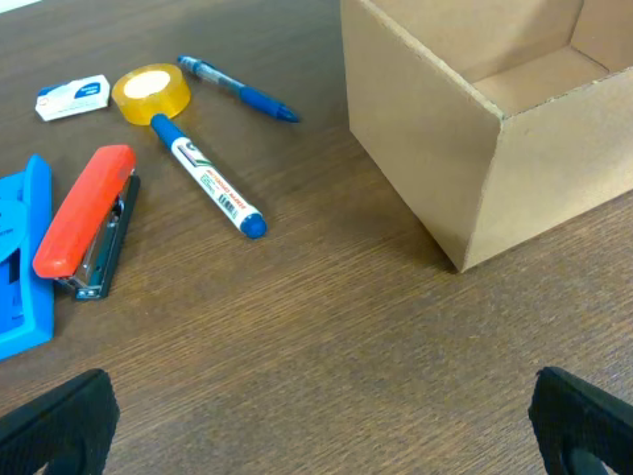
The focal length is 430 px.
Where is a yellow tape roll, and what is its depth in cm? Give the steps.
Position in the image: (150, 91)
Opposite edges: (119, 107), (185, 80)
Size in pixels = √((185 - 119)² + (107 - 80)²) = 71 px
Actual size ≈ 5.3 cm
Depth = focal length · actual size / size in pixels = 430 · 5.3 / 71 = 32.1 cm
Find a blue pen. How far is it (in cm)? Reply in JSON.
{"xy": [194, 65], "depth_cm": 35.4}
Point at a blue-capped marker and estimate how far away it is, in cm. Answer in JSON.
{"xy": [244, 217], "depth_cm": 24.9}
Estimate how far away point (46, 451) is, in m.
0.073
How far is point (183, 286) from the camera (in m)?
0.243
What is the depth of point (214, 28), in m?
0.405
